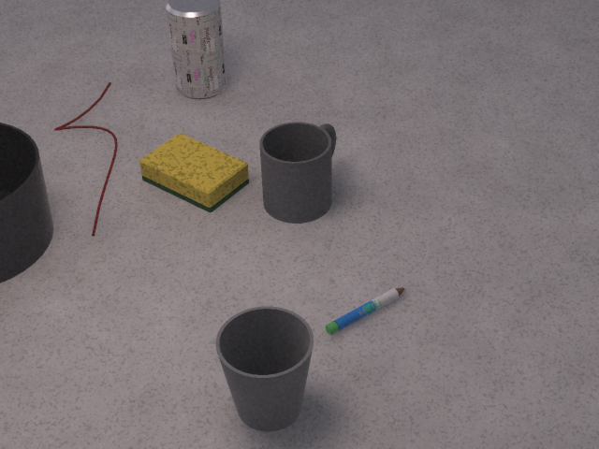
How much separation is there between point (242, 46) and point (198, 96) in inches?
5.71

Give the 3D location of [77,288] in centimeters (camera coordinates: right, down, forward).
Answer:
(-22.4, 6.5, 100.7)

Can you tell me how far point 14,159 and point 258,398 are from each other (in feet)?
1.451

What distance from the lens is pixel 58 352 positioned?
3.084 ft

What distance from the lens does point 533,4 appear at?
1.443 m

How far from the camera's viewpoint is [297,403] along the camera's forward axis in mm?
851

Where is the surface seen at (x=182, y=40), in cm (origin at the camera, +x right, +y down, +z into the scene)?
(-14.2, -22.3, 121.5)

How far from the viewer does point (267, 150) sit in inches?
42.50

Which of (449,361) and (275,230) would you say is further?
(275,230)

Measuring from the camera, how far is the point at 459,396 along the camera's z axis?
88.6 centimetres

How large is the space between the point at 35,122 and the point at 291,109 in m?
0.319

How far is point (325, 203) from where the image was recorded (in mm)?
1078

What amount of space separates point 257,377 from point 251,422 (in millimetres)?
75

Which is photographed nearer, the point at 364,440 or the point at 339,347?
the point at 364,440

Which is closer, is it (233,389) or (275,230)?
(233,389)

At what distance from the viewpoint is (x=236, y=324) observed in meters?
0.855

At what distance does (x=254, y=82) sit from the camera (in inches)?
51.11
